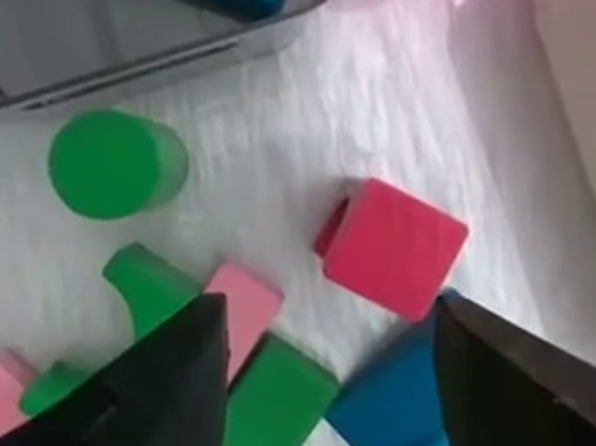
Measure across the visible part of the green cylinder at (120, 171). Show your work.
Real span: about 2.8 cm
Endpoints: (103, 111), (133, 215)
Span in pixels = sqrt((133 - 103)^2 + (215 - 111)^2) = 108 px
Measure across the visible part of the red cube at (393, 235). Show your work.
Real span: about 3.0 cm
Endpoints: (361, 298), (414, 197)
Span in pixels = sqrt((414 - 361)^2 + (298 - 197)^2) = 114 px
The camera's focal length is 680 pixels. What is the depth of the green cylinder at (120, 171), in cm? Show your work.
Depth = focal length * real span / span in pixels = 680 * 2.8 / 108 = 17.6 cm
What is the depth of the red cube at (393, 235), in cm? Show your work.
Depth = focal length * real span / span in pixels = 680 * 3.0 / 114 = 17.9 cm
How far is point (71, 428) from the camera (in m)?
0.063
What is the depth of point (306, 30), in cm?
23.7
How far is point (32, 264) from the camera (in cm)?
24.4
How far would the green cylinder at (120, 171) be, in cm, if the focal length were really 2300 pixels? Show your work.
Depth = focal length * real span / span in pixels = 2300 * 2.8 / 108 = 59.6 cm
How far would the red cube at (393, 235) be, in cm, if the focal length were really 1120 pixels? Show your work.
Depth = focal length * real span / span in pixels = 1120 * 3.0 / 114 = 29.5 cm
